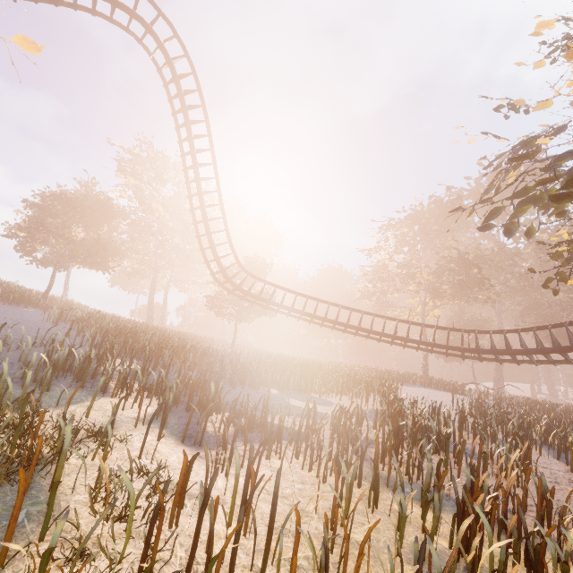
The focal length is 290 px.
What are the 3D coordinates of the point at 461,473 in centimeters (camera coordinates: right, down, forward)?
(503, 537, 823)

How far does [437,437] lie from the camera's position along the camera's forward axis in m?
9.55

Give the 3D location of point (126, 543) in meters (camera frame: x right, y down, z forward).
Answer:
(-1.91, 3.08, 3.42)

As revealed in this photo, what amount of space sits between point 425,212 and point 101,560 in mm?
46217

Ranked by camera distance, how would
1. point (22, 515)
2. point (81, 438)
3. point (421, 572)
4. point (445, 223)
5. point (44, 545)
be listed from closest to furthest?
1. point (421, 572)
2. point (44, 545)
3. point (22, 515)
4. point (81, 438)
5. point (445, 223)

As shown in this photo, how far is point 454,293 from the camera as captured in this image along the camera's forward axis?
36438 mm

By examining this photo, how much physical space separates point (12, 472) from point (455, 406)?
1015 inches

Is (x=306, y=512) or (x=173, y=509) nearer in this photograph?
(x=173, y=509)

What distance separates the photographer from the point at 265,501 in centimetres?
515

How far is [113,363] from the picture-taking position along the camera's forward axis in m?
10.9

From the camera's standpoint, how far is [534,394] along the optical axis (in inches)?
2475

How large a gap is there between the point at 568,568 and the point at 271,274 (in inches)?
2482

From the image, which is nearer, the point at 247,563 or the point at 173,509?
the point at 247,563

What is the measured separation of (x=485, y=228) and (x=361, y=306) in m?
67.6

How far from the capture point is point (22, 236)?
81.9 feet

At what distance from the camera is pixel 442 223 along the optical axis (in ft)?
127

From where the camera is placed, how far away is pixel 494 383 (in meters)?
47.1

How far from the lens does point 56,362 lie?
9383mm

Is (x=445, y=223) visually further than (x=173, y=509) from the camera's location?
Yes

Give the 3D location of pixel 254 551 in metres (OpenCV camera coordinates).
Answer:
(-0.41, 3.39, 3.67)

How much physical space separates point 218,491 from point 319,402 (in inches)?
393

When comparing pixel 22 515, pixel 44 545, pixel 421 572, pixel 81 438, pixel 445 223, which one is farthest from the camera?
pixel 445 223

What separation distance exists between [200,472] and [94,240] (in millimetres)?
28620
